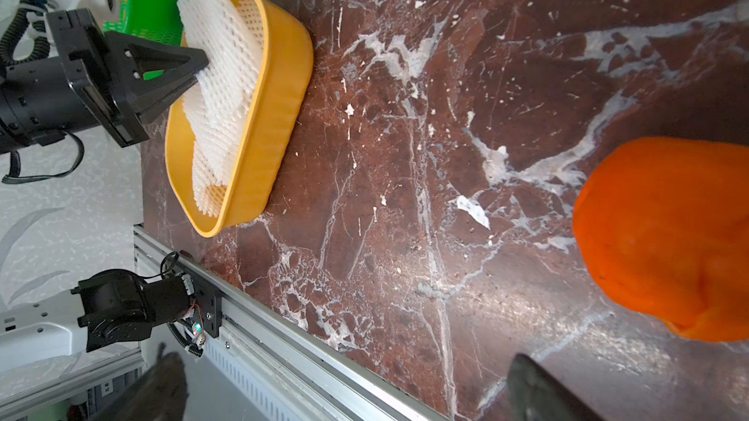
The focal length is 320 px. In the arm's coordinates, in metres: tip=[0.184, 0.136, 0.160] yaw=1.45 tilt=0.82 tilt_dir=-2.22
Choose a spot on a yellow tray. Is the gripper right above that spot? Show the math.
Yellow tray: pixel (284, 76)
Where the gripper would land: (508, 251)
Gap right in the image ≈ -0.176 m
Gap up in the image ≈ 0.121 m
Image right, in the arm's axes = (cos(yaw), sin(yaw)) = (cos(1.45), sin(1.45)) = (0.121, 0.993)
Image up, in the arm's axes = (-sin(yaw), cos(yaw)) = (-0.993, 0.121)
Move = gap right × image right + gap up × image up = -0.176 × (0.121, 0.993) + 0.121 × (-0.993, 0.121) = (-0.141, -0.160) m
Goal = tip + move = (0.184, 0.136) + (-0.141, -0.160) = (0.043, -0.024) m
Distance to move = √((-0.141)² + (-0.160)²) = 0.213 m
Lined up (within 0.02 m)? 0.213 ≥ 0.02, so no
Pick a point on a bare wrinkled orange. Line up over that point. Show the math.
Bare wrinkled orange: pixel (693, 215)
Where the gripper would land: (508, 251)
Gap right in the image ≈ 0.074 m
Gap up in the image ≈ 0.040 m
Image right, in the arm's axes = (cos(yaw), sin(yaw)) = (cos(1.45), sin(1.45)) = (0.121, 0.993)
Image up, in the arm's axes = (-sin(yaw), cos(yaw)) = (-0.993, 0.121)
Move = gap right × image right + gap up × image up = 0.074 × (0.121, 0.993) + 0.040 × (-0.993, 0.121) = (-0.031, 0.078) m
Goal = tip + move = (0.184, 0.136) + (-0.031, 0.078) = (0.153, 0.214) m
Distance to move = √((-0.031)² + 0.078²) = 0.084 m
Lined up to begin with (within 0.02 m)? 0.084 ≥ 0.02, so no
